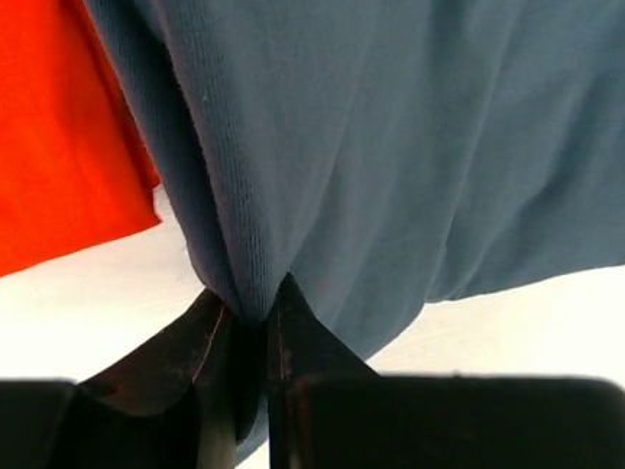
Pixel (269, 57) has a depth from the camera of 12.2 cm.
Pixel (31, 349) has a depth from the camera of 28.3 cm.
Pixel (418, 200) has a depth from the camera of 25.2 cm.
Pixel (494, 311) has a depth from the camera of 31.9 cm.
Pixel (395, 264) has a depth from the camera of 26.1 cm.
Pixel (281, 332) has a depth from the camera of 9.7 cm.
